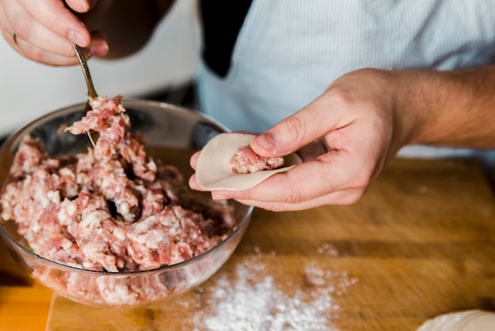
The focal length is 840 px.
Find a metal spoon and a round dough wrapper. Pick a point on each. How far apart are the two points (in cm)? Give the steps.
Metal spoon: pixel (88, 81), depth ~ 65.6 cm
Round dough wrapper: pixel (221, 169), depth ~ 65.7 cm
Gap across the image ~ 12.5 cm
Depth gap = 65.7 - 65.6 = 0.1 cm
Distance = sqrt(gap across the image**2 + depth gap**2) = sqrt(12.5**2 + 0.1**2) = 12.5 cm
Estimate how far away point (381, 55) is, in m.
0.817
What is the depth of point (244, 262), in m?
0.729
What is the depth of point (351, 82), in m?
0.682
